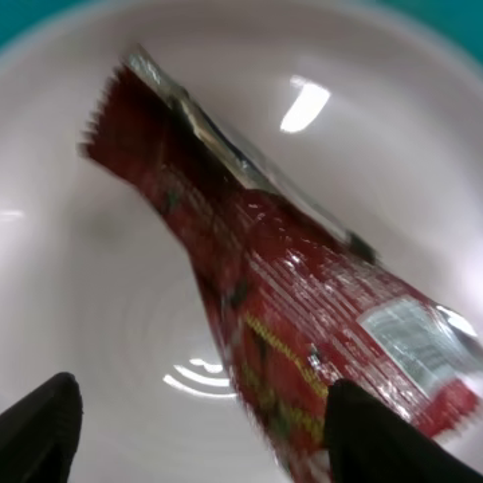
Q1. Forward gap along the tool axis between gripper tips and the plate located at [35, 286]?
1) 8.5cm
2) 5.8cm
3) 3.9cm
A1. 3

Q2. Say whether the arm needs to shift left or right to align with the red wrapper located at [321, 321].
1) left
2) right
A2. 2

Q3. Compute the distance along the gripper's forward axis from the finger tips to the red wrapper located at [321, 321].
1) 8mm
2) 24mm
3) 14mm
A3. 2

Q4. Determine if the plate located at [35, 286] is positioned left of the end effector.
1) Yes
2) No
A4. 1

